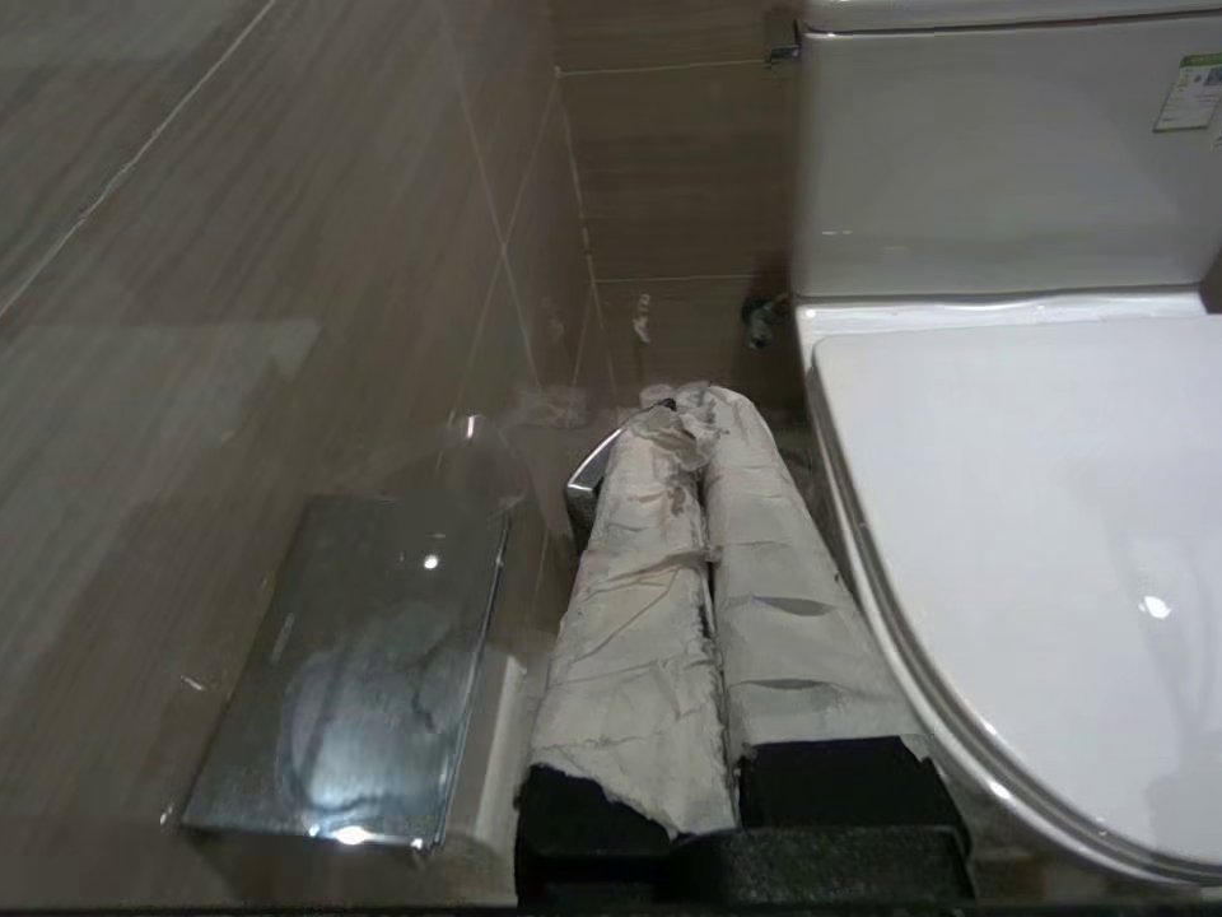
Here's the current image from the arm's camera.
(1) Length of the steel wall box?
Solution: I'd put the steel wall box at 161 mm.
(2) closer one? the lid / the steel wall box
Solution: It's the steel wall box.
